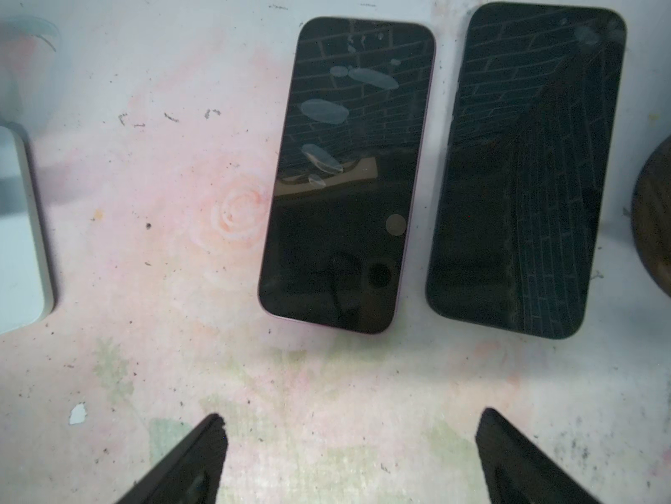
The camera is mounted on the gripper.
Is the gap between the camera and the spot at [329, 433] smaller than 7 cm? Return a boolean.
Answer:
False
I need the actual distance from the dark phone at pixel [526, 174] to the pink-edged phone at pixel [347, 174], not the on-screen one. No need to be exact.
Answer:
9 cm
is the spot at [23, 287] nearer to camera compared to the dark phone at pixel [526, 174]
Return a boolean.
Answer:
False
